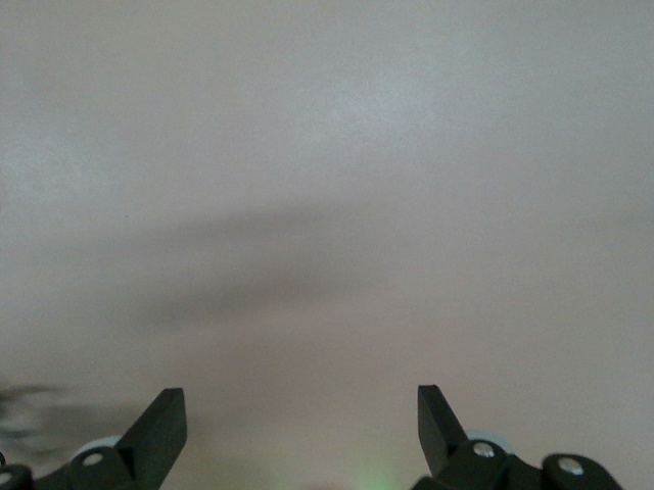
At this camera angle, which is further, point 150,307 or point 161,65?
point 150,307

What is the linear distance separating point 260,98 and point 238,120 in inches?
1.61

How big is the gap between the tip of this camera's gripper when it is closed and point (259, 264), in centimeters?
41.6

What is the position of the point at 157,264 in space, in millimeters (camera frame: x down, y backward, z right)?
(26, -567, -246)

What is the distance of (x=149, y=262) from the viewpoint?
1.856 ft

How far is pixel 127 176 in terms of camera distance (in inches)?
21.22

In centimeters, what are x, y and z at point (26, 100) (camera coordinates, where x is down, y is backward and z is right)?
(-19.3, -51.6, -39.9)

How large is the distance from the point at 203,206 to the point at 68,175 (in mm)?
188

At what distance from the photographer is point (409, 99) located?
0.52m

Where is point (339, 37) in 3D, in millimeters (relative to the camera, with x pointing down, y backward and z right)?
(-269, -504, 13)

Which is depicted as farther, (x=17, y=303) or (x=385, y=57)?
(x=17, y=303)

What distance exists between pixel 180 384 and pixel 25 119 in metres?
0.43

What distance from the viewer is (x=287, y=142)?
0.53m

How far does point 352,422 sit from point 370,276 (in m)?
0.24

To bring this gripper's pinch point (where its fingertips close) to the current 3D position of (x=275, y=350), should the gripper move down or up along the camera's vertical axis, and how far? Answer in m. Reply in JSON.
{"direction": "down", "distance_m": 0.098}

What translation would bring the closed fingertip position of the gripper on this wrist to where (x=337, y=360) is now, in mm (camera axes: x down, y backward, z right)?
(114, -439, 24)

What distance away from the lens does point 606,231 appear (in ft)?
1.85

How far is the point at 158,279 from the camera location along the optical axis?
1.874ft

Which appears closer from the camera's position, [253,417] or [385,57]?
[385,57]

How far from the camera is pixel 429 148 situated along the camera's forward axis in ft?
1.76

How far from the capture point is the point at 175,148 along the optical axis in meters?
0.53

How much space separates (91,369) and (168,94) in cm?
42.6

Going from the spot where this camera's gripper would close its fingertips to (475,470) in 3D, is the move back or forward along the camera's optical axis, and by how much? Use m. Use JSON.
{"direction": "back", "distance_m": 0.067}

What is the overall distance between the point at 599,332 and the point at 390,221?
36.8 centimetres

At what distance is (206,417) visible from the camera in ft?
2.04
